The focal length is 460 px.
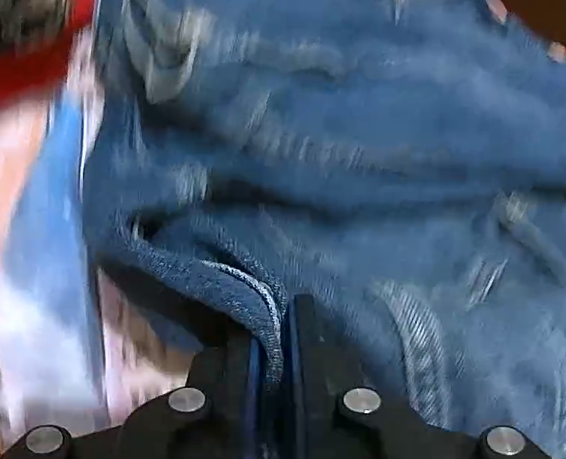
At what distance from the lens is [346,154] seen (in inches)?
8.19

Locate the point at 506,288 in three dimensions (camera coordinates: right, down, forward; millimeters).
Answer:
(104, 29, 197)

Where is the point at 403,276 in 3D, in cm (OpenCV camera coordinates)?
(4.9, 1.9, 18.4)

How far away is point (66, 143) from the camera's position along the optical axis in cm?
20.8

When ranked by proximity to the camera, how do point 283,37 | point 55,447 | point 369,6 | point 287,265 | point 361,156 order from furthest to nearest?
point 369,6 > point 283,37 > point 361,156 > point 287,265 > point 55,447

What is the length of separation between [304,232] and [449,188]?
0.312 ft

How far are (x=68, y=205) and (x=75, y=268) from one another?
1.20 inches

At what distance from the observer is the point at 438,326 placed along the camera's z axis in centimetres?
16.3

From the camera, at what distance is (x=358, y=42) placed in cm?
27.6

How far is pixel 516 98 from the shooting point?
0.33m

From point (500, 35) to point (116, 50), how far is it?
0.37 meters

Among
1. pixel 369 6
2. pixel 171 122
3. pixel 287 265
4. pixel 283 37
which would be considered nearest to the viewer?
pixel 287 265

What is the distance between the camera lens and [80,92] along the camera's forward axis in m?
0.23

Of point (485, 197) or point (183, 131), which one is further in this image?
point (485, 197)

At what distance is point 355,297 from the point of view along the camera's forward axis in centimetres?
16.3

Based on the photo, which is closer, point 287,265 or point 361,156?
point 287,265

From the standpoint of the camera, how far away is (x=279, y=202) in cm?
18.8

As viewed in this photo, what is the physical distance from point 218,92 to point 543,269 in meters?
0.18

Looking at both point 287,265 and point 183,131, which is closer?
point 287,265

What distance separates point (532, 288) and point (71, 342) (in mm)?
212

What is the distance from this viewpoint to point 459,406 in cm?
14.6

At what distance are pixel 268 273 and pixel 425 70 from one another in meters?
0.20

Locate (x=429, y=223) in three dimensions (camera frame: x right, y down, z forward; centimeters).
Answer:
(7.1, -0.2, 21.5)
